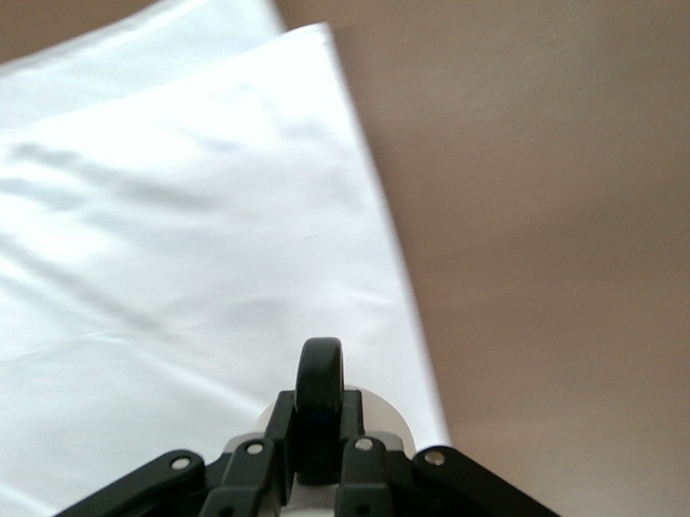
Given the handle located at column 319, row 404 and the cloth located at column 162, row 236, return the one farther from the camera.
the cloth
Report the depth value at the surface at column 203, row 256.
288 mm
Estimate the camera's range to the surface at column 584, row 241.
260 mm
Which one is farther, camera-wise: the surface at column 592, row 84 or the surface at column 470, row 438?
the surface at column 470, row 438
